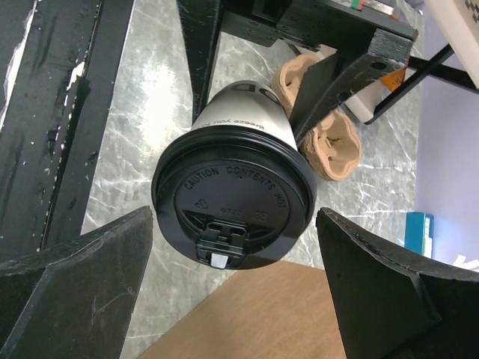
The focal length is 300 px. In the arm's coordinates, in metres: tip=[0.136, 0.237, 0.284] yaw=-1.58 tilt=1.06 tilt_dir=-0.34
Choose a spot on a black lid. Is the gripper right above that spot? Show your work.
Black lid: pixel (233, 190)
Where the gripper would land: (234, 214)
Error right in the image ≈ -0.005 m
Error up in the image ≈ 0.012 m
Image right, in the arm's axes = (cos(yaw), sin(yaw)) = (cos(-1.58), sin(-1.58)) = (-0.009, -1.000)
Image up, in the arm's axes = (-sin(yaw), cos(yaw)) = (1.000, -0.009)
Move = error right × image right + error up × image up = -0.005 × (-0.009, -1.000) + 0.012 × (1.000, -0.009) = (0.012, 0.005) m
New position = tip + move = (0.136, 0.237) + (0.012, 0.005) = (0.148, 0.242) m
Distance to move = √(0.012² + 0.005²) = 0.013 m
Lined up (within 0.02 m)? 0.013 < 0.02, so yes
